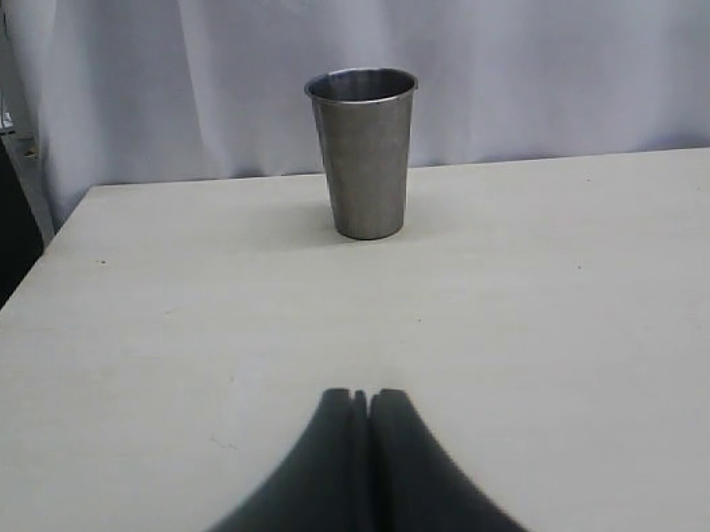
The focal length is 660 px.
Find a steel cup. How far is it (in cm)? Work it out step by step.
Location: (362, 151)
Edge pixels: (361, 69), (361, 239)
Apparent size = 239 - 69 = 170 px
Real size ~ 14.5 cm
Depth = focal length * real size / apparent size = 660 * 14.5 / 170 = 56.3 cm
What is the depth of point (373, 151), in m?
0.514
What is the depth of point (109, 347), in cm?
45.7
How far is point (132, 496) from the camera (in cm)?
34.6
